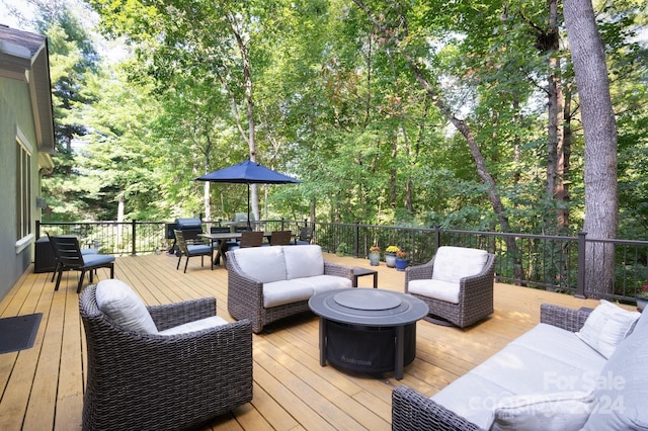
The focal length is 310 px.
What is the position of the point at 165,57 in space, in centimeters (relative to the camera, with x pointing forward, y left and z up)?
(845, 434, 434)

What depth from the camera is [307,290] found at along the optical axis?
3375 mm

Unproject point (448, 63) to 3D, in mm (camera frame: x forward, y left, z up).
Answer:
(8672, -3487, 4284)

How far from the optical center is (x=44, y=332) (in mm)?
3191

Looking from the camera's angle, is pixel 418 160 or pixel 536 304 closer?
pixel 536 304

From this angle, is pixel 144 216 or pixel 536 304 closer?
pixel 536 304

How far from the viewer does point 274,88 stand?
10805mm

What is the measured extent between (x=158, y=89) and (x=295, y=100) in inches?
175

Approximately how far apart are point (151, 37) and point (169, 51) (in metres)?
0.50

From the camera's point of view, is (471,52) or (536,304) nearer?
(536,304)

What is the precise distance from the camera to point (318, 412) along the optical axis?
1.96 m

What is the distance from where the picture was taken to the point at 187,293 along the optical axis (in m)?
4.59

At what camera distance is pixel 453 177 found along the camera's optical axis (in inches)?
371

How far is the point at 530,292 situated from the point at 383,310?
11.7 ft

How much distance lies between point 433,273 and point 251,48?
8.58 m

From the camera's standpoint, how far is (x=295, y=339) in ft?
10.1

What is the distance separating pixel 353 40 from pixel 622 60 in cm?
642

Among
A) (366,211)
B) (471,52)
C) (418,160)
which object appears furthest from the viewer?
(366,211)

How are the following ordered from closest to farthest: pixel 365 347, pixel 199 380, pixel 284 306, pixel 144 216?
pixel 199 380 → pixel 365 347 → pixel 284 306 → pixel 144 216

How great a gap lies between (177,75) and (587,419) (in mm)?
10797

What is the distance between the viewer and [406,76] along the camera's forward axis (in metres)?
8.95

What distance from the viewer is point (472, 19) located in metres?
7.33

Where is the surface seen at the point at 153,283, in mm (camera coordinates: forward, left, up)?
(5172, 2861, -1146)
